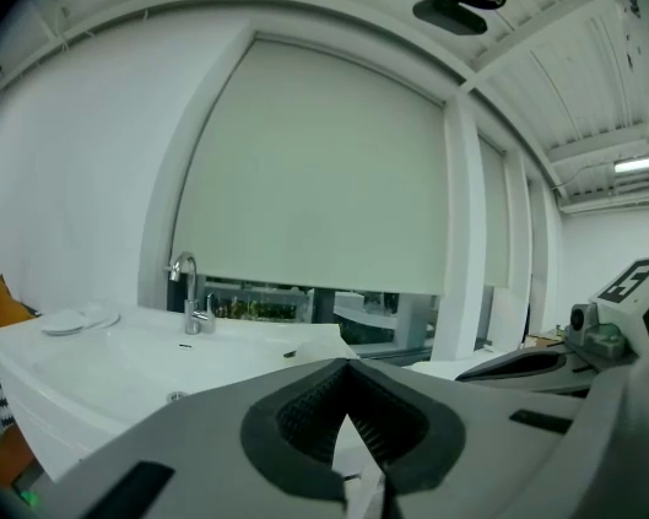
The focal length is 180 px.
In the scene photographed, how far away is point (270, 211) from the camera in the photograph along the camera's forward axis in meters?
0.82

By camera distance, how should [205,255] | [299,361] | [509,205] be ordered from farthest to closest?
[509,205], [205,255], [299,361]

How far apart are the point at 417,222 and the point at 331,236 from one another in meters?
0.55

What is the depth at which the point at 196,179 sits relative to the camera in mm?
746

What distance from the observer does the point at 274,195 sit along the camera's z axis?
83.0 cm

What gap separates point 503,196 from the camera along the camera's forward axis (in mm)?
1342

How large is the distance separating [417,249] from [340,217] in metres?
0.51

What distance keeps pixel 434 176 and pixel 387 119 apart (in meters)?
0.49

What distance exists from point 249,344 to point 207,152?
2.835 ft

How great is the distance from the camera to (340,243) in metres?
0.90

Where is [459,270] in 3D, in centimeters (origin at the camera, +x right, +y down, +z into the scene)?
(84.4, 6.2, 98.4)

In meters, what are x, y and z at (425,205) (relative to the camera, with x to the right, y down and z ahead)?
(0.624, -0.348, 1.042)

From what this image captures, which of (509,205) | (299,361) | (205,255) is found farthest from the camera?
(509,205)

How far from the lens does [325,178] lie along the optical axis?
890 mm

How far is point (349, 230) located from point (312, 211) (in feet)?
0.66

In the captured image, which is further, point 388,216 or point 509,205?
point 509,205

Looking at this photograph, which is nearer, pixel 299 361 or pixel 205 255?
pixel 299 361

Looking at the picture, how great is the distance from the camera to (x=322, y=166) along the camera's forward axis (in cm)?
88.6

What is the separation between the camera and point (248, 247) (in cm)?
79.9

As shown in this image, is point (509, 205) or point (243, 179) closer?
point (243, 179)

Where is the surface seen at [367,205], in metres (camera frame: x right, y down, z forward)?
(0.222, -0.287, 0.940)

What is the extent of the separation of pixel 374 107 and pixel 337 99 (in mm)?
249

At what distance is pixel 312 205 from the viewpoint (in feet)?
2.85
